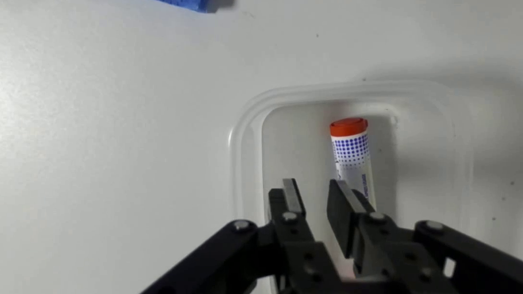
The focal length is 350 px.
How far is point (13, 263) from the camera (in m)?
0.25
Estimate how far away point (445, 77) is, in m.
0.20
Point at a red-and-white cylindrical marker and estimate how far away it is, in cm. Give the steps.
Position in the image: (348, 128)
Opposite edges: (335, 165), (370, 162)
Size in the image = √((370 - 335)² + (165 - 162)²) = 35 px
Physical size ≈ 2.0 cm
Distance = focal length × physical size / size in the image = 350 × 2.0 / 35 = 20.0 cm
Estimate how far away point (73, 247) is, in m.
0.24
